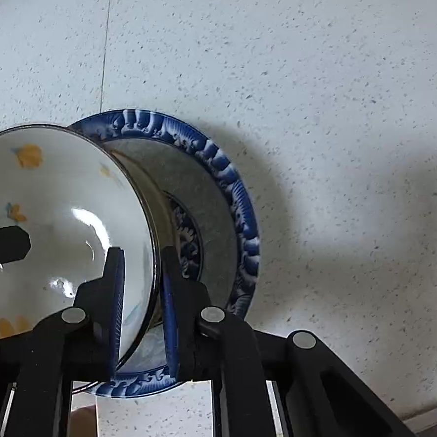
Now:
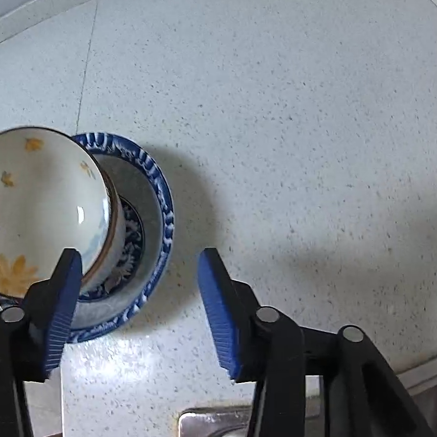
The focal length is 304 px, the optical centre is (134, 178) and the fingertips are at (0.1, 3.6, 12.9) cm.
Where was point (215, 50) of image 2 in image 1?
[274, 3]
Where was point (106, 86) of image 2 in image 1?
[136, 41]
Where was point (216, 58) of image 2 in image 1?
[277, 12]
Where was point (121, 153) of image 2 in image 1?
[175, 140]
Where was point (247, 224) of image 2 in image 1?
[329, 237]
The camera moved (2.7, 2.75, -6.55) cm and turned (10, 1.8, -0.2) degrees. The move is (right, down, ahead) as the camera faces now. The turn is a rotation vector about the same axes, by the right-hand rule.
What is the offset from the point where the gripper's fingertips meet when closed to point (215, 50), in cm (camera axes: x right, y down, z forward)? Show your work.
Match in image 1: (274, 3)
Lens distortion: too large to triangulate
Estimated depth ≈ 30.6 cm
Right of the camera ≈ 8.9 cm
Down from the camera ≈ -14.1 cm
Offset = (right, down, depth) − fingertips = (8.9, -14.1, 30.6) − (0.1, 3.6, 12.9) = (8.8, -17.7, 17.7) cm
Between the fingers? no
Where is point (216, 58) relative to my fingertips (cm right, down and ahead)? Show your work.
Match in image 1: (277, 12)
Lens distortion: too large to triangulate
Estimated depth ≈ 30.0 cm
Right of the camera ≈ 8.7 cm
Down from the camera ≈ -13.0 cm
Offset = (right, down, depth) − fingertips = (8.7, -13.0, 30.0) − (0.1, 3.6, 12.9) = (8.6, -16.6, 17.1) cm
Between the fingers? no
